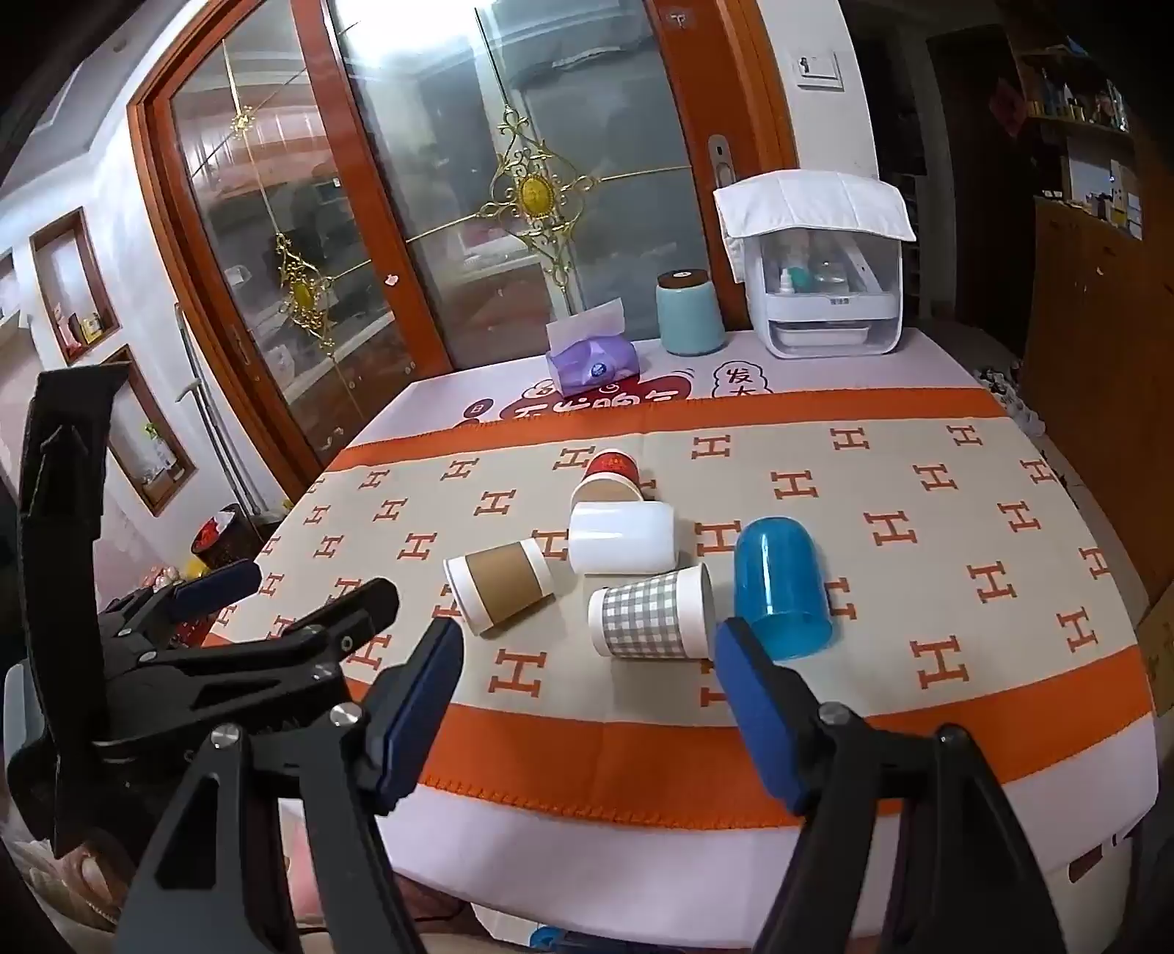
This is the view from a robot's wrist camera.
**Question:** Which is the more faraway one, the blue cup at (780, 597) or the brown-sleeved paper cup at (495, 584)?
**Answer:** the brown-sleeved paper cup

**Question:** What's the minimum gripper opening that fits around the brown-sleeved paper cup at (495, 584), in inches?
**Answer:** approximately 3.2 inches

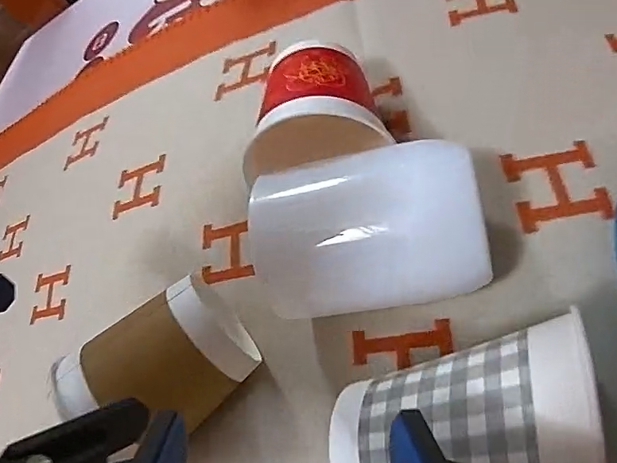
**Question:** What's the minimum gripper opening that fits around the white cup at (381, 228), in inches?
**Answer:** approximately 2.4 inches

